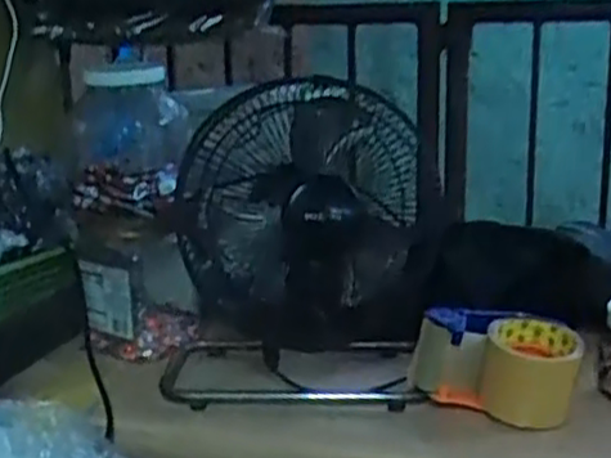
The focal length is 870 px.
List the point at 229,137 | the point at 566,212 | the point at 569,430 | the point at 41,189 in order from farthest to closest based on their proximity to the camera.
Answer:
the point at 566,212 > the point at 41,189 > the point at 229,137 > the point at 569,430

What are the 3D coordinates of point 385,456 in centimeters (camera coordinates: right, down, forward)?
(7.6, 21.5, 82.4)

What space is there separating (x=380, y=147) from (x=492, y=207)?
1.839 meters

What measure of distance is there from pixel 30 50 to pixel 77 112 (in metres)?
0.256

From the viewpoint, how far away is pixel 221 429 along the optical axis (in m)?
0.858

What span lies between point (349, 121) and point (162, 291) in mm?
347

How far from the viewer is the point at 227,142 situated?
0.972 meters

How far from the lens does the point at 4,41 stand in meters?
1.082

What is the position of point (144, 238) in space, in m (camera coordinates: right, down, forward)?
(-0.188, 0.011, 1.008)

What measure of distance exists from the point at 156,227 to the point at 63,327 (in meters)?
0.263

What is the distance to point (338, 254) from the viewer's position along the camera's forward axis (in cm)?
89.1

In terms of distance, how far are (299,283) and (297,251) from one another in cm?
5.9

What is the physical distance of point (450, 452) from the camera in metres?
0.810

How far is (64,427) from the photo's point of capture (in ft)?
2.076

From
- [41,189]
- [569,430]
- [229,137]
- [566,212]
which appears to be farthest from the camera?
[566,212]

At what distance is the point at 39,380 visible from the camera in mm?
1026

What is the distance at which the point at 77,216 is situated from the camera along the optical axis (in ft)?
3.383

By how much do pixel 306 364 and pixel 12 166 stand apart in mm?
435

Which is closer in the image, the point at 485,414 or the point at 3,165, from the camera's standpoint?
the point at 485,414

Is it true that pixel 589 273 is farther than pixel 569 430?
Yes

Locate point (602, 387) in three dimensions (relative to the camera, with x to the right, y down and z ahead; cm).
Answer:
(30.3, 16.2, 89.2)

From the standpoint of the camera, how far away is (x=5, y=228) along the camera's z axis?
1012 millimetres

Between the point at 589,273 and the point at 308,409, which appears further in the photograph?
the point at 589,273
